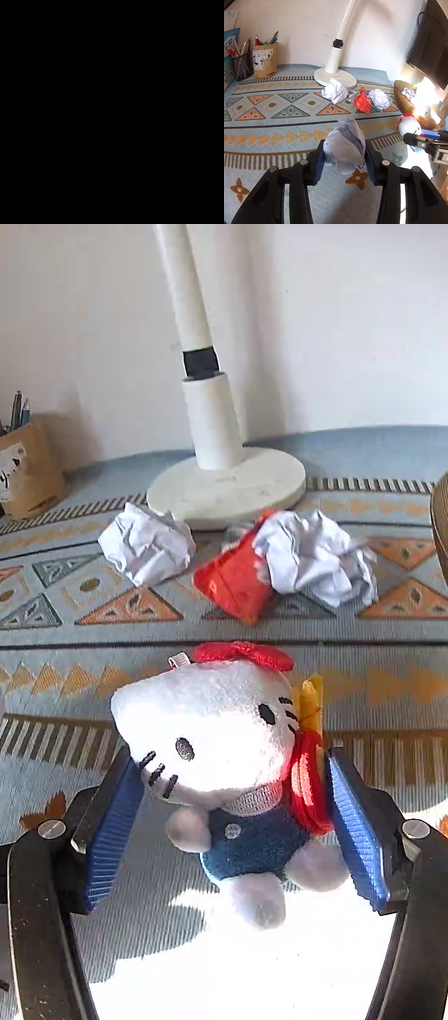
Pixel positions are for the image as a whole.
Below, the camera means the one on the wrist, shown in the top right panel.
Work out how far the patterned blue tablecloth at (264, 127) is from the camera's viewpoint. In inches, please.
6.8 inches.
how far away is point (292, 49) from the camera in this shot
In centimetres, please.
33.7 centimetres.
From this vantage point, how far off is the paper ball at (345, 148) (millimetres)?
85 millimetres.
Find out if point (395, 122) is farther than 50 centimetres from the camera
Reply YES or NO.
NO.
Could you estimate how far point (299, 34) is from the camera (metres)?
0.303 metres.
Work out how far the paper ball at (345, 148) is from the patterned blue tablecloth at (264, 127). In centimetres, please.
17.3 centimetres.
